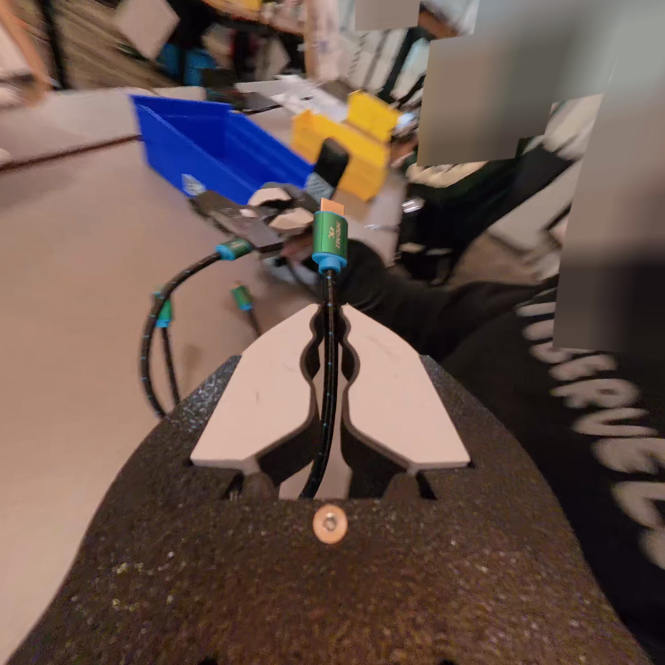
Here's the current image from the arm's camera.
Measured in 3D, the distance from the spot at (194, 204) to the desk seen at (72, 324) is 18.6 cm.
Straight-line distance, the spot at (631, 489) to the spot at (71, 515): 41.8 cm.
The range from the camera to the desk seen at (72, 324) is 29.8 cm.
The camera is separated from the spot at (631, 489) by 20.4 cm.
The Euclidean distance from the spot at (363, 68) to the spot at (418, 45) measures 87.0 cm.
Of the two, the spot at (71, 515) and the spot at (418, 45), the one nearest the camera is the spot at (71, 515).
